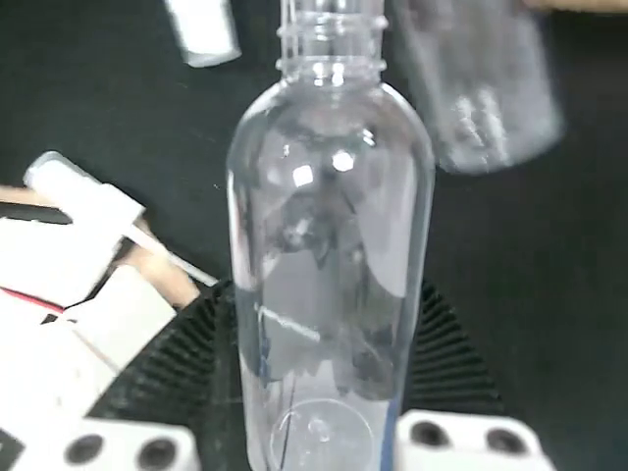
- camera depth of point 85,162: 18.3 cm
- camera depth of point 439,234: 19.2 cm
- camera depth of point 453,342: 10.1 cm
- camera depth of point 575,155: 17.4 cm
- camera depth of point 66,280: 19.8 cm
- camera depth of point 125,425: 8.1 cm
